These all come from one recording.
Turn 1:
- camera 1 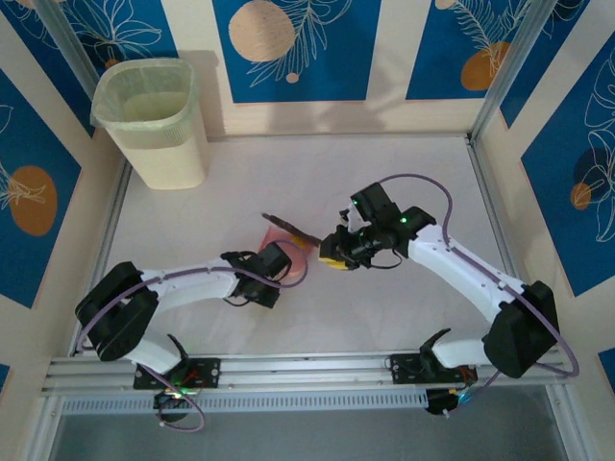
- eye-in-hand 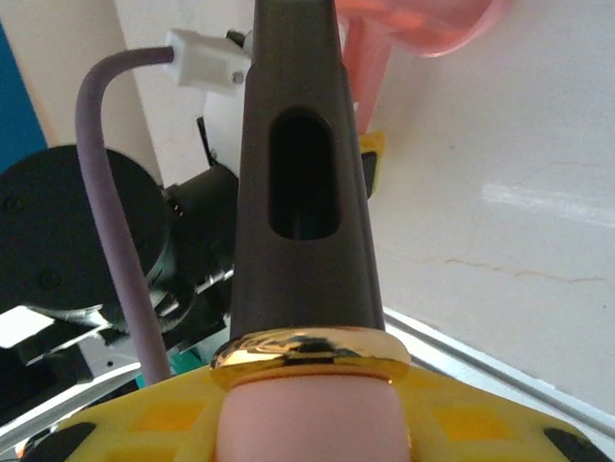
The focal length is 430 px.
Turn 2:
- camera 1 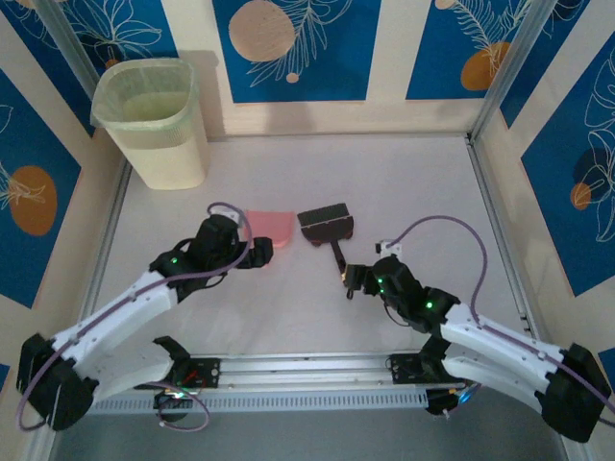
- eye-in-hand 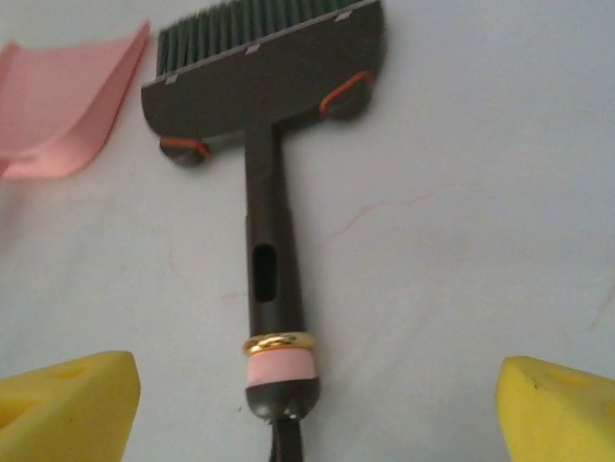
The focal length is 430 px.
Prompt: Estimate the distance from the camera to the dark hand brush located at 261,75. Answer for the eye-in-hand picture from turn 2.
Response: 237 millimetres

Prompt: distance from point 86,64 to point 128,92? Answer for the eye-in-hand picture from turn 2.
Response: 63 millimetres

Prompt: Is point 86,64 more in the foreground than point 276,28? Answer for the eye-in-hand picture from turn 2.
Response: No

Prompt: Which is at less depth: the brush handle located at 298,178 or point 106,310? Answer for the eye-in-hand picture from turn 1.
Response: The brush handle located at 298,178

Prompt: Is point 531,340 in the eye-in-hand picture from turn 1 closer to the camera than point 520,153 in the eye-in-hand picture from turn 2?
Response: No

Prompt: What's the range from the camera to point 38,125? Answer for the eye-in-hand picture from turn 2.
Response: 321 millimetres

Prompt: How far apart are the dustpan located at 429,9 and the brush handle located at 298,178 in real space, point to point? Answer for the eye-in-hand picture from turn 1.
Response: 202 millimetres

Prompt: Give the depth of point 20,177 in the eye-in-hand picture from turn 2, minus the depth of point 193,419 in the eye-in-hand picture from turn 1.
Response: 233 millimetres

